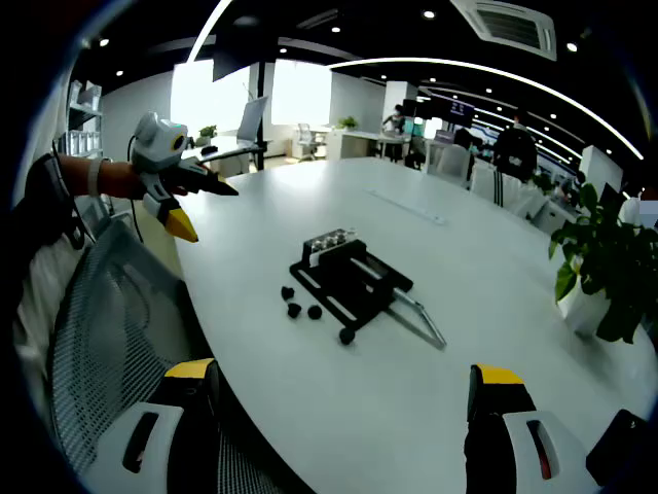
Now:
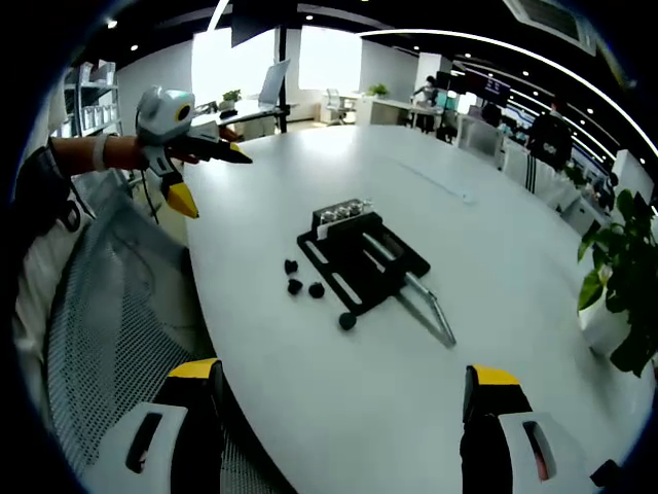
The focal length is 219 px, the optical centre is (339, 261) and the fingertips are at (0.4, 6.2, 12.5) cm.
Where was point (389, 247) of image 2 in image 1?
[375, 269]
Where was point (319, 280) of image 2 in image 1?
[315, 303]
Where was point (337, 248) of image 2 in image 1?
[328, 273]
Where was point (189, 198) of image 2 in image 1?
[188, 222]
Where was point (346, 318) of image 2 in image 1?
[346, 334]
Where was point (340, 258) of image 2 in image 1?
[331, 283]
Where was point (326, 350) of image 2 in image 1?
[328, 365]
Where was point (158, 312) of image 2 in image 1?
[157, 344]
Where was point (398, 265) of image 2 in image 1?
[385, 283]
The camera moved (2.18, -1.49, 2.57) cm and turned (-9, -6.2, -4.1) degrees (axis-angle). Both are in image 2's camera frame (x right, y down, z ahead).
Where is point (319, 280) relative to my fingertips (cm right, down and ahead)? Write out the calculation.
In image 1: (315, 303)
Lens distortion: small
Without the rotation = (315, 303) rotated by (9, 6.2, 4.1) degrees = (337, 267)
Shift in x = 337 - 319 = 18 px
Pixels from centre = 337 - 339 = -2 px
Depth = (focal length · move right - pixels from centre · move ahead) / shift = (219 · 2.18 - (-2) · 2.57) / 18 = (477.42 - (-5.14)) / 18 = 482.56 / 18 = 26.8 cm
Right of the camera = (x - centre x) · depth / focal length = (319 - 339) · 26.8 / 219 = -2.4 cm
Down from the camera = (y - centre y) · depth / focal length = (280 - 261) · 26.8 / 219 = 2.3 cm
Offset = (right, down, depth) - fingertips = (-2.4, 2.3, 26.8) - (0.4, 6.2, 12.5) = (-2.8, -3.9, 14.3) cm
Between the fingers? no
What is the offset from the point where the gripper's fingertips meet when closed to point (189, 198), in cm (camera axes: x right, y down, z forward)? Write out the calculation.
In image 1: (188, 222)
Lens distortion: too large to triangulate
Depth by eye ≈ 19.1 cm
Right of the camera ≈ -16.4 cm
Down from the camera ≈ -7.0 cm
Offset = (right, down, depth) - fingertips = (-16.4, -7.0, 19.1) - (0.4, 6.2, 12.5) = (-16.8, -13.2, 6.6) cm
Between the fingers? no
